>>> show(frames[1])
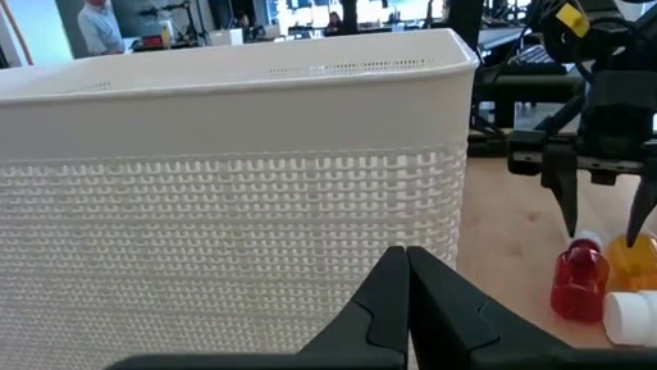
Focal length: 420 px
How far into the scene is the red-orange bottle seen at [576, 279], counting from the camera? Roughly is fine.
~33 cm
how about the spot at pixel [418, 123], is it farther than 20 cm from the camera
Nope
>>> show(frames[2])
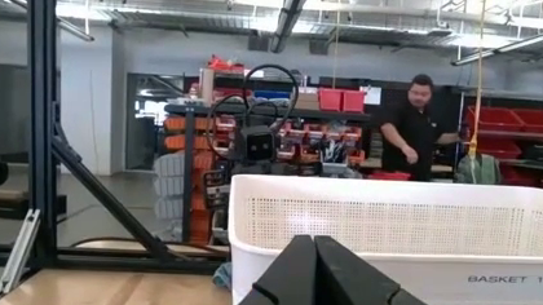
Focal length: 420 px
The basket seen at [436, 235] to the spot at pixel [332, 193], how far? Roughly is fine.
~12 cm
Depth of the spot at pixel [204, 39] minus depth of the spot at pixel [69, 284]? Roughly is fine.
~439 cm
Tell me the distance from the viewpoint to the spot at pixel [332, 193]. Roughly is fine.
~45 cm
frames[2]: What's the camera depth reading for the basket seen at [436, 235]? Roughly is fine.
~45 cm
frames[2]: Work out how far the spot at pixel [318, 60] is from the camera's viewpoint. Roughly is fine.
~492 cm
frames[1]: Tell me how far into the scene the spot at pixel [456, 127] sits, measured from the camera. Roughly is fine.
~14 cm
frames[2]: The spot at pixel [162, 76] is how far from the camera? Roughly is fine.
~502 cm
